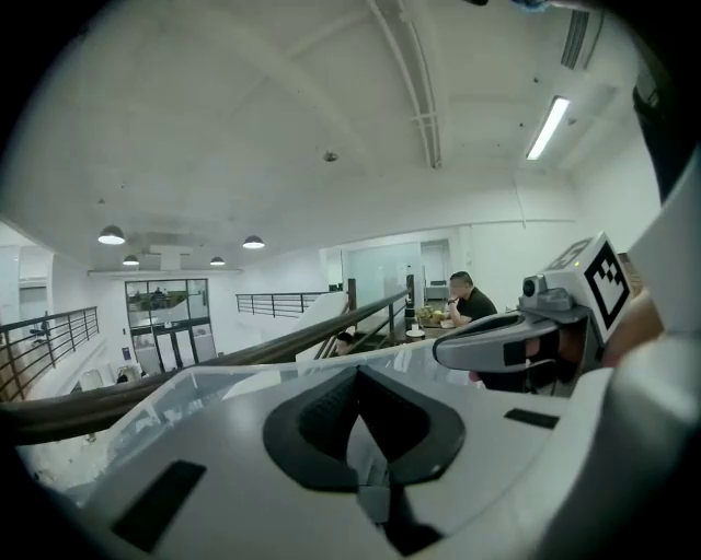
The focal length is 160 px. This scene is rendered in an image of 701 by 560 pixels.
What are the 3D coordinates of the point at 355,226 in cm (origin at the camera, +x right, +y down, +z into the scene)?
(4.0, -129.2, 366.3)

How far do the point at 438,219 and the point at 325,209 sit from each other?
2644mm

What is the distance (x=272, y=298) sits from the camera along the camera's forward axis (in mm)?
5385

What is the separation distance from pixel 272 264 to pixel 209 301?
340.9 centimetres

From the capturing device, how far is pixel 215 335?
556.5 cm

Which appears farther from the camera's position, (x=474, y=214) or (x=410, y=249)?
(x=410, y=249)

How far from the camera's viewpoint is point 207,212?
3402 mm

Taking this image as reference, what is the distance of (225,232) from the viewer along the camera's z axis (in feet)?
14.596

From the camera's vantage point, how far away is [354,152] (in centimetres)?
251.1

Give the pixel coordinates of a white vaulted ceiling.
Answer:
(274,120)

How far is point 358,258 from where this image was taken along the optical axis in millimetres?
5677

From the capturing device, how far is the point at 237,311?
6481mm

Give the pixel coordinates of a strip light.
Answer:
[546, 127]

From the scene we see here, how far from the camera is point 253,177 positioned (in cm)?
283.7

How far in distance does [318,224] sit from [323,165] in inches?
58.75

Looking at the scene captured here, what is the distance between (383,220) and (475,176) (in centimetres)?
206.9

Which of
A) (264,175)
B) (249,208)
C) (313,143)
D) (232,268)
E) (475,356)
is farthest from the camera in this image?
(232,268)

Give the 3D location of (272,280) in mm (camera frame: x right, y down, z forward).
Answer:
(-2884, -87, 5480)

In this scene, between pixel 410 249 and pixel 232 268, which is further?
pixel 232 268
